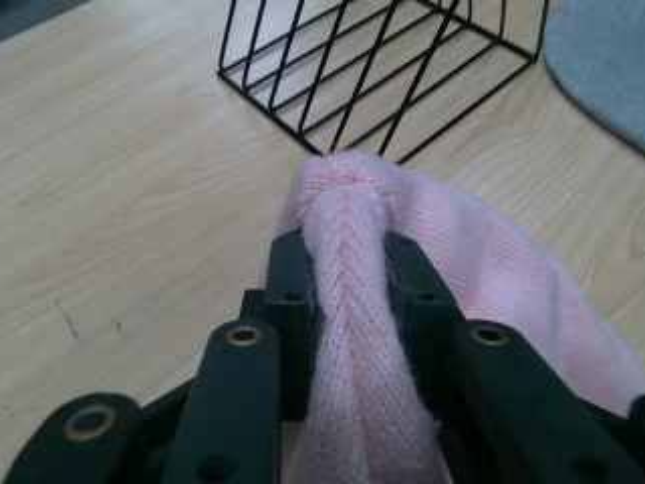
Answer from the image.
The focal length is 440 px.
Quick one: depth of the pink beanie at (x=353, y=251)? No need to be exact. -> 93 mm
I'd like the distance from the camera to the point at (x=293, y=251). No need to be exact. -> 96 mm
Quick check: how far is the point at (x=311, y=430) from the pink beanie at (x=353, y=251)? No need to be exact. -> 36 mm
Answer this for the image: the point at (x=176, y=152) closer to the camera than the point at (x=311, y=430)? True or false? -> false
Estimate the real-world distance between the point at (x=63, y=115) and the point at (x=232, y=83). No need to be exact. -> 129 mm
What distance separates the point at (x=63, y=115) from the camera? No need to be exact. -> 314 mm
The point at (x=242, y=182) and the point at (x=418, y=438): which one is nearer to the camera? -> the point at (x=418, y=438)
What's the camera's distance to the point at (x=232, y=83)? No need to be exact. -> 327 mm
